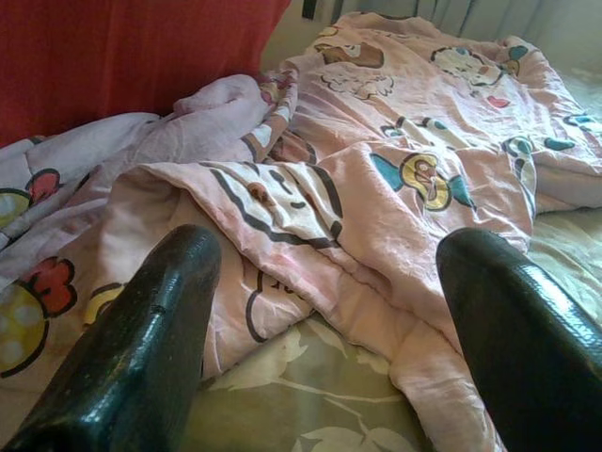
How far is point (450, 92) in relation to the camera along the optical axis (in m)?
0.807

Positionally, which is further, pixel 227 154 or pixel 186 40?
pixel 186 40

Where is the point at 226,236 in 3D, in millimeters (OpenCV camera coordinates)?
(-59, 8, 308)

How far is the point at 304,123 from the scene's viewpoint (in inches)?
22.54

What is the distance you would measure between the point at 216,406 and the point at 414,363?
6.08 inches

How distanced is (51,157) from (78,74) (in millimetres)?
86

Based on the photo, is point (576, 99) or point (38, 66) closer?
point (38, 66)

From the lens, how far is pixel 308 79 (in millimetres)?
731

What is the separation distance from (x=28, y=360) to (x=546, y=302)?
301mm

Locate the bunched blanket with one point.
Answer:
(375, 141)

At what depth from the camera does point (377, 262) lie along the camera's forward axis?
329 mm

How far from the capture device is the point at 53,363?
0.249m

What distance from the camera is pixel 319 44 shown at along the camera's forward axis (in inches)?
36.72

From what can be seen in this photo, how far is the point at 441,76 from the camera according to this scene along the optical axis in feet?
2.919

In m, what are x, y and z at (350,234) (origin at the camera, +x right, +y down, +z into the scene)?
(0.050, 0.007, 0.362)

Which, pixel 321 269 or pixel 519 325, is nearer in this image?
pixel 519 325

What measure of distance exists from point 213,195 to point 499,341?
26.0cm

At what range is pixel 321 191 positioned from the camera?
39.7 centimetres
